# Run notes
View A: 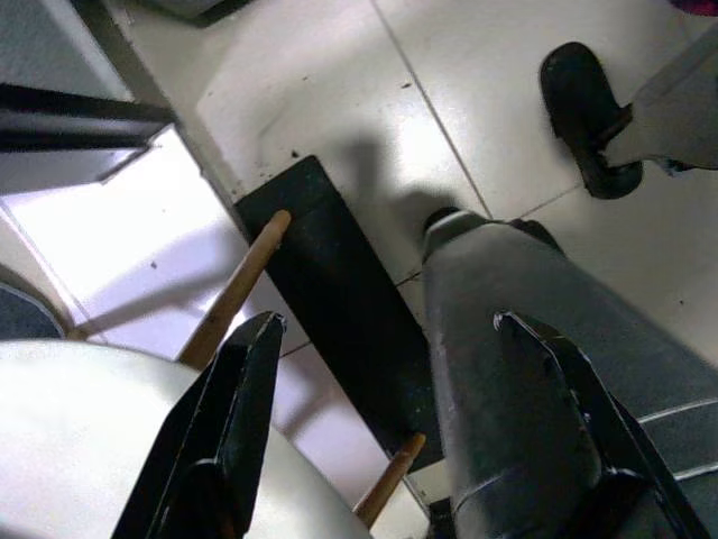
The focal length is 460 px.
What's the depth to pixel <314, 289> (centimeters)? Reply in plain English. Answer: The distance between the lens and pixel <314, 289> is 63.3 cm.
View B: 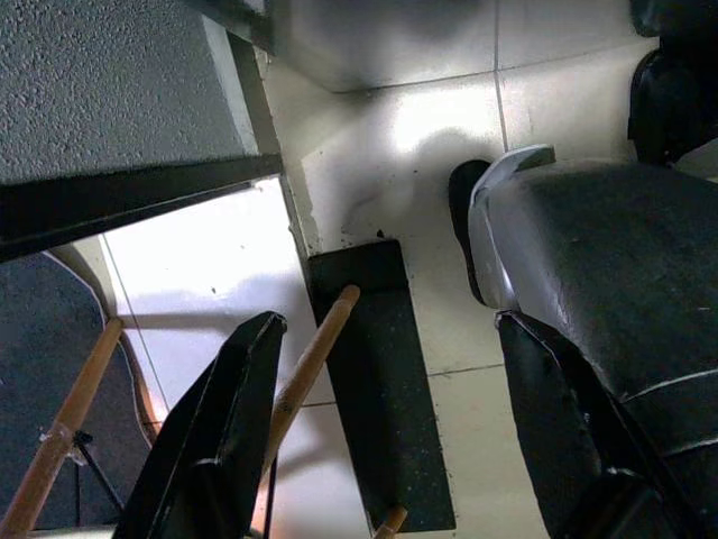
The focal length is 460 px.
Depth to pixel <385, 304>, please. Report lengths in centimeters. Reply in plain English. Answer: Measured from the camera, pixel <385, 304> is 65.2 cm away.
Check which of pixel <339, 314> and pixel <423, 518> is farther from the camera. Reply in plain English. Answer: Between pixel <339, 314> and pixel <423, 518>, the more distant from the lens is pixel <423, 518>.
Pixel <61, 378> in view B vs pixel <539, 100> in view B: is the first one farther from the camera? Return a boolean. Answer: true
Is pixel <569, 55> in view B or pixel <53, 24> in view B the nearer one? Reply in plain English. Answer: Of the two, pixel <569, 55> in view B and pixel <53, 24> in view B, the one nearest the camera is pixel <53, 24> in view B.
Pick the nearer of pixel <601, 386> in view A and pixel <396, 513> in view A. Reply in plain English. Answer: From the camera's viewpoint, the closer of pixel <601, 386> in view A and pixel <396, 513> in view A is pixel <601, 386> in view A.
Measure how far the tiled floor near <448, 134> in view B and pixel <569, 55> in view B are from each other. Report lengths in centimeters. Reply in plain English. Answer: The distance separating the tiled floor near <448, 134> in view B and pixel <569, 55> in view B is roughly 16.1 cm.
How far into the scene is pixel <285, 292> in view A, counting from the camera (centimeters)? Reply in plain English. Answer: The range from the camera to pixel <285, 292> in view A is 63.6 cm.
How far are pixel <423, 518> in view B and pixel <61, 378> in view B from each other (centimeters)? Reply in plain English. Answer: The real-world distance between pixel <423, 518> in view B and pixel <61, 378> in view B is approximately 61.5 cm.
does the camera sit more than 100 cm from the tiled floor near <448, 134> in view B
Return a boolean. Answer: false
